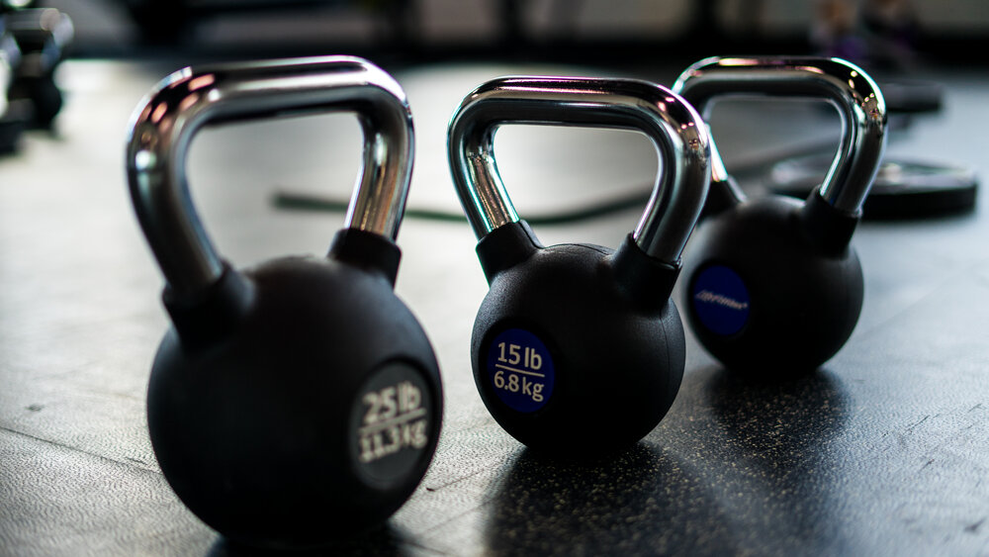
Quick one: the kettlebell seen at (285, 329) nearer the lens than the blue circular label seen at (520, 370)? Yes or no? Yes
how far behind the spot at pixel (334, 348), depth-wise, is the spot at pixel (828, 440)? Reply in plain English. Roughly 20.1 cm farther from the camera.
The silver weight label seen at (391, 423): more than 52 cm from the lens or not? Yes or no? Yes
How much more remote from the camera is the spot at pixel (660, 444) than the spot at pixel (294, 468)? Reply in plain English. Roughly 20.8 cm farther from the camera.
